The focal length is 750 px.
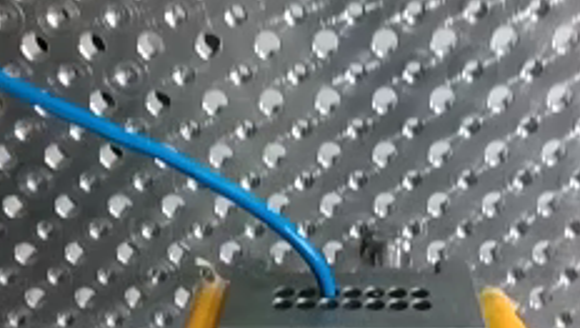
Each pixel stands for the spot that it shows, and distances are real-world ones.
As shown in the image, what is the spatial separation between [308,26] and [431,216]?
0.084 m

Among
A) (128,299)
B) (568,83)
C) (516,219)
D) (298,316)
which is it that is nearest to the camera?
(298,316)

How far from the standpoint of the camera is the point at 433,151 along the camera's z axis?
10.69 inches

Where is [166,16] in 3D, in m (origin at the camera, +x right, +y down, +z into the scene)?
(-0.041, -0.050, 0.261)

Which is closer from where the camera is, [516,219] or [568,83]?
[568,83]

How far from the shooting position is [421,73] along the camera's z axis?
25.9 centimetres

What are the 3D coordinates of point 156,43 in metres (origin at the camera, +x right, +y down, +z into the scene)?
(-0.046, -0.041, 0.266)

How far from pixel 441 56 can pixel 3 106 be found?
0.156 metres

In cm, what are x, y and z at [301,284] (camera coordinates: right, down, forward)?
(0.2, 2.0, 12.3)

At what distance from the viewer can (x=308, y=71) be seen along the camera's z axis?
0.863 feet

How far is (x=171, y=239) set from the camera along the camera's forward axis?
0.293 metres

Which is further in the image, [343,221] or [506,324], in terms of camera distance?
[343,221]

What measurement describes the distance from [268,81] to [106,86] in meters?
0.057

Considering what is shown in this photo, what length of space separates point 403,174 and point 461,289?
15.4 cm

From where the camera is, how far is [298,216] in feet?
0.934

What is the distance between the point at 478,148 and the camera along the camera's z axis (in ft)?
0.874

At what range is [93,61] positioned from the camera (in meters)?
0.269

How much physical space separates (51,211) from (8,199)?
0.017 metres

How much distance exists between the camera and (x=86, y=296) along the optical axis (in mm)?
309

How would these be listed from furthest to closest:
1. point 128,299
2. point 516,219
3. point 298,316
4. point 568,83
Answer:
point 128,299
point 516,219
point 568,83
point 298,316

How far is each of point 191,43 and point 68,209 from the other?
0.276 ft

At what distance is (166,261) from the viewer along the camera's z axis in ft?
0.977
